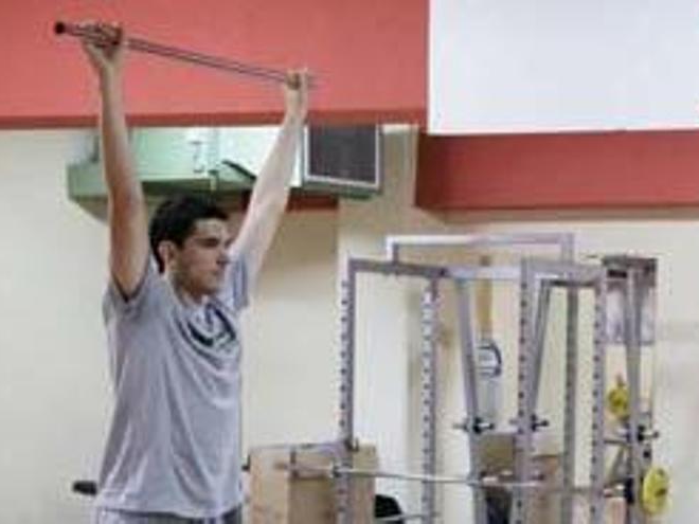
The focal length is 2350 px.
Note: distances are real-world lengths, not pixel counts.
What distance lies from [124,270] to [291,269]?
7192 millimetres

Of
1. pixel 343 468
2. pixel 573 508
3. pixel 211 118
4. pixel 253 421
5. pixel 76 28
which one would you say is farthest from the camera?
pixel 253 421

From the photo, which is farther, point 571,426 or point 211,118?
point 571,426

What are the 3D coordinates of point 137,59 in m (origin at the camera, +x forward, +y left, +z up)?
(6.16, 0.56, 0.53)

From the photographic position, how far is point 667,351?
398 inches

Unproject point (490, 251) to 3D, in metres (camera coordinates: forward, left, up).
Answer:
(10.48, -0.63, 0.05)

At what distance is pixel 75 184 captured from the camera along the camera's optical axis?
9.98m

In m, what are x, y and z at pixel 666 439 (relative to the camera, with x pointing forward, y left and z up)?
(10.11, -1.36, -0.76)

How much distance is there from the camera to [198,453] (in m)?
3.80

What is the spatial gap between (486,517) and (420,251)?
189cm

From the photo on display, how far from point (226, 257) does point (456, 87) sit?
143 cm

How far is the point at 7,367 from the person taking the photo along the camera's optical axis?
9.60 m

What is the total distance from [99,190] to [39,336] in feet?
2.18

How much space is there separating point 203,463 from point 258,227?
783mm

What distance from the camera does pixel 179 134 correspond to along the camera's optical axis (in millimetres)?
9567

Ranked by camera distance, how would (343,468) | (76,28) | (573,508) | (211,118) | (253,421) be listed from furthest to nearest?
(253,421) > (573,508) > (343,468) > (211,118) > (76,28)

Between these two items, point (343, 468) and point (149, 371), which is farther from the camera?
point (343, 468)

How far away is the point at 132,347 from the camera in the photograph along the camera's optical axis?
3776mm

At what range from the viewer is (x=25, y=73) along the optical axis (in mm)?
6181

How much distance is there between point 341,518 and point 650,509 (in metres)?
1.79

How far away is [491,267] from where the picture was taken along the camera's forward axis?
8653mm

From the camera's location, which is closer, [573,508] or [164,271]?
[164,271]

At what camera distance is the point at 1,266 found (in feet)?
31.0
